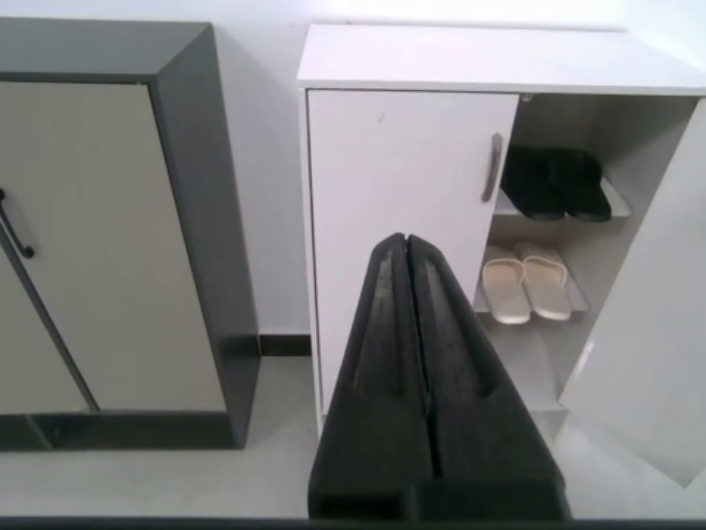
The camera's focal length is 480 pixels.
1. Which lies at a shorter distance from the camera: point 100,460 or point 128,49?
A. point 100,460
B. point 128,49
B
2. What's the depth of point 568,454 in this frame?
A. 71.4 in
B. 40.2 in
B
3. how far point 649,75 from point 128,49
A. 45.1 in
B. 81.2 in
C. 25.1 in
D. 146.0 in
C
